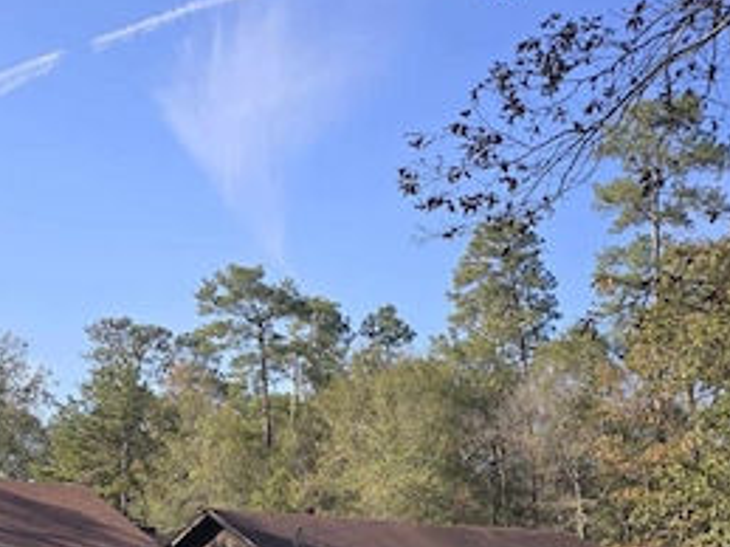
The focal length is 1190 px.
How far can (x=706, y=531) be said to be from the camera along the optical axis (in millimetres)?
40010

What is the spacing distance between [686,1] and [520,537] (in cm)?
3534

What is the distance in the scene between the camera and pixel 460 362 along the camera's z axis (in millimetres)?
55145

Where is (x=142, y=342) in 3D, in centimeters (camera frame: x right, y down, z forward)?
(-1245, 389, 6591)

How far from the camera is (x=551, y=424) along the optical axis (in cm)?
4882

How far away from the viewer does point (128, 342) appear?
6532 cm

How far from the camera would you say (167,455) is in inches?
2393

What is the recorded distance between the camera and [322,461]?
54292 millimetres

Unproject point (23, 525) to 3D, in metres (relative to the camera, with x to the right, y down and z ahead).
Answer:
(-9.34, 6.89, 31.61)

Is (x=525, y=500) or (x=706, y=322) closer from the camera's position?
(x=706, y=322)

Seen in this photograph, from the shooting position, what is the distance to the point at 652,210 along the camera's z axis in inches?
1677

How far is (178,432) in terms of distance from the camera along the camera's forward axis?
62.0m

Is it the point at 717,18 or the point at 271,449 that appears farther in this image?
the point at 271,449

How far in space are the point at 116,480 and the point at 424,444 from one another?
794 inches

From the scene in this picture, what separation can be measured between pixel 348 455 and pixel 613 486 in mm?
11428

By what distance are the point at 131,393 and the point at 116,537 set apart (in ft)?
96.5

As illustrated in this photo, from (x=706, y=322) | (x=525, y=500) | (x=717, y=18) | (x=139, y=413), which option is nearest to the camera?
(x=717, y=18)

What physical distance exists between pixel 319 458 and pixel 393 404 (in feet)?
23.1

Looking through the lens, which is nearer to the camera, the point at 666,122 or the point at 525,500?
the point at 666,122

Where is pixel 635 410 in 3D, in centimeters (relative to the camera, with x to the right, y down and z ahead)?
(984, 504, 4362)

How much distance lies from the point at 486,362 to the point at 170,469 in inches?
656

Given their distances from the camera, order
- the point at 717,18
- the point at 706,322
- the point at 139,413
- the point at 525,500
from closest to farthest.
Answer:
the point at 717,18, the point at 706,322, the point at 525,500, the point at 139,413

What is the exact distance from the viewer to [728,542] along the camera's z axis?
37045 millimetres
